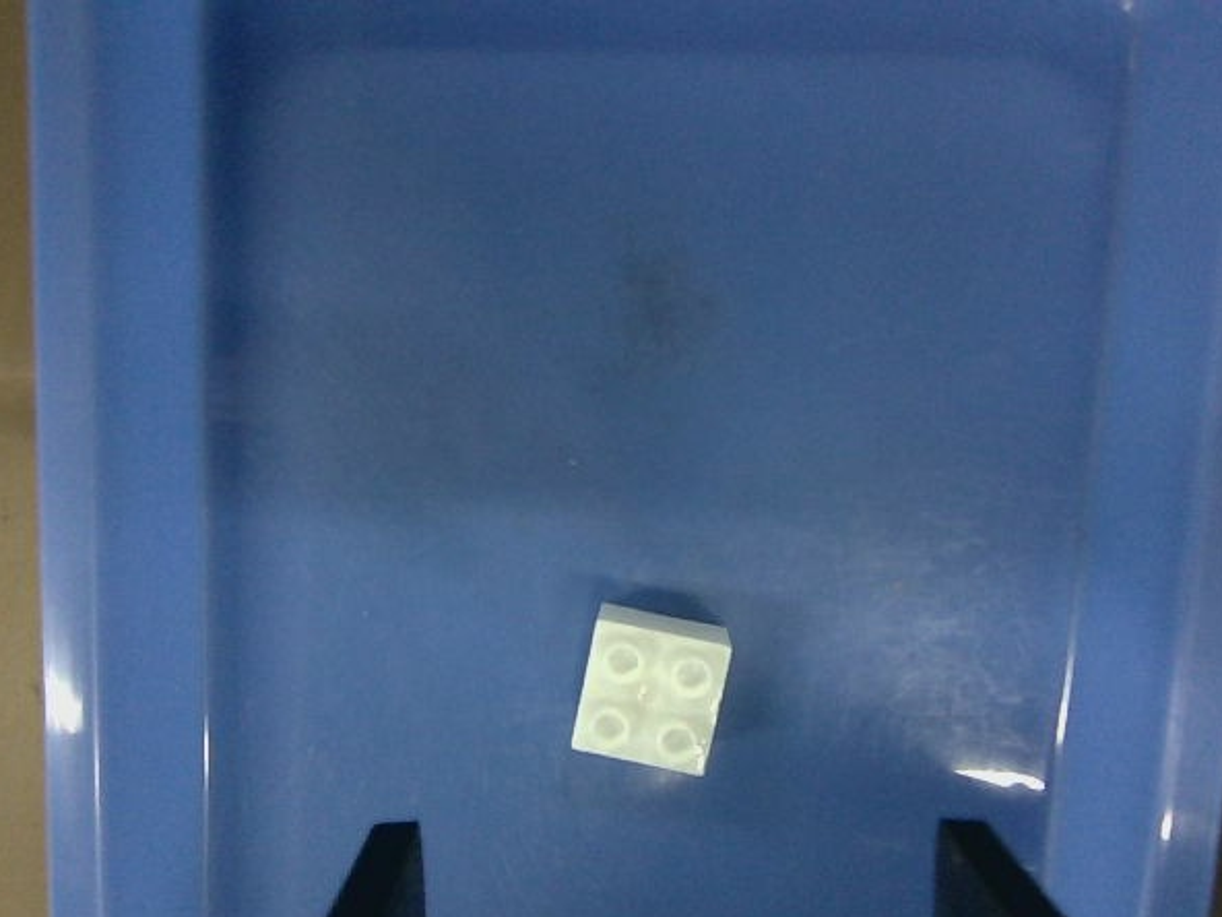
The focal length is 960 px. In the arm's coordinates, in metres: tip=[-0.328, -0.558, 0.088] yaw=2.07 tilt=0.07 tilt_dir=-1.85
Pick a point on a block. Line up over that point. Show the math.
Block: pixel (657, 670)
Going straight down, the gripper lands at: (679, 725)
Offset right in the image ≈ -0.005 m
Offset up in the image ≈ 0.013 m
Image right, in the arm's axes = (cos(yaw), sin(yaw)) = (cos(2.07), sin(2.07)) = (-0.479, 0.878)
Image up, in the arm's axes = (-sin(yaw), cos(yaw)) = (-0.878, -0.479)
Move = offset right × image right + offset up × image up = -0.005 × (-0.479, 0.878) + 0.013 × (-0.878, -0.479) = (-0.009, -0.011) m
Goal = tip + move = (-0.328, -0.558) + (-0.009, -0.011) = (-0.337, -0.569) m
Distance to move = √((-0.009)² + (-0.011)²) = 0.014 m
Lined up already (within 0.02 m)? 0.014 < 0.02, so yes
